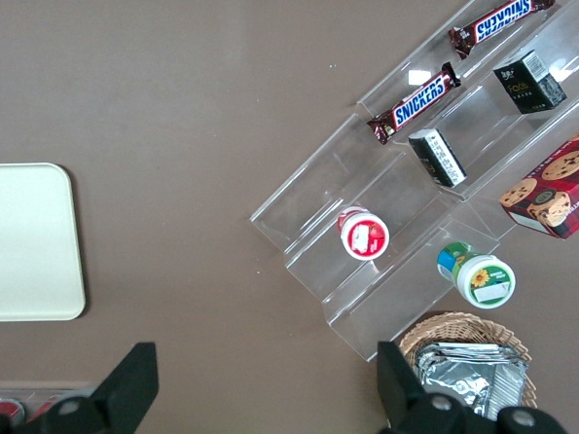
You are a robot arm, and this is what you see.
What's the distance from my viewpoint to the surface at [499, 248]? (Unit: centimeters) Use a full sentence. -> The surface at [499, 248] lies at roughly 60.3 cm from the camera.
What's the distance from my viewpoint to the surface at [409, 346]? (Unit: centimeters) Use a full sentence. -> The surface at [409, 346] lies at roughly 61.2 cm from the camera.
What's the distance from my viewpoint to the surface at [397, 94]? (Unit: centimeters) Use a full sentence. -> The surface at [397, 94] lies at roughly 56.4 cm from the camera.
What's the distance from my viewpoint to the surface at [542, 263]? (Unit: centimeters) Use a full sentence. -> The surface at [542, 263] lies at roughly 60.8 cm from the camera.
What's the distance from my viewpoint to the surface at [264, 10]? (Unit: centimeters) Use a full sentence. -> The surface at [264, 10] lies at roughly 55.0 cm from the camera.
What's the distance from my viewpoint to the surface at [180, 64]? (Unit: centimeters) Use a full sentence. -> The surface at [180, 64] lies at roughly 56.5 cm from the camera.
